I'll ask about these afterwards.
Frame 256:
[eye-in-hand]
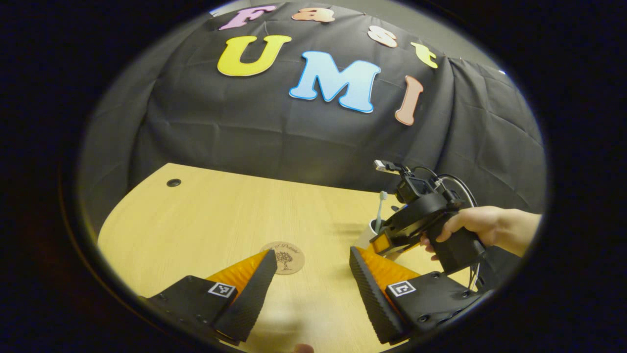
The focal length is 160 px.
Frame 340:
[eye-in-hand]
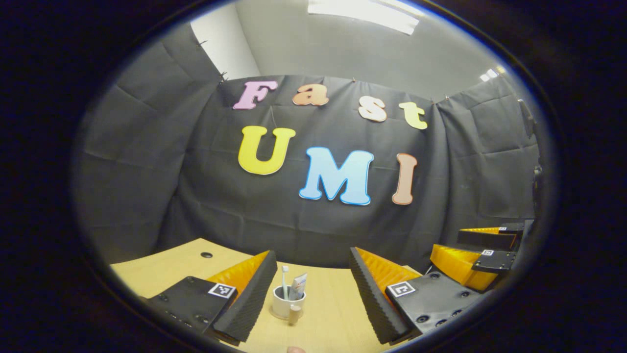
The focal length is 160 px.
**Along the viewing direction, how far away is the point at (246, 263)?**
10.6 cm

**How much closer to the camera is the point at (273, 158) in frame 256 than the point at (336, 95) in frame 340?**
26.0 cm

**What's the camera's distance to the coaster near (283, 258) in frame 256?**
30.6 cm

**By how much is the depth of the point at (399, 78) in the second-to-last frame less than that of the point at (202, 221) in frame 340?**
18.9 cm

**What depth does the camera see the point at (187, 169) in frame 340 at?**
83.1 cm

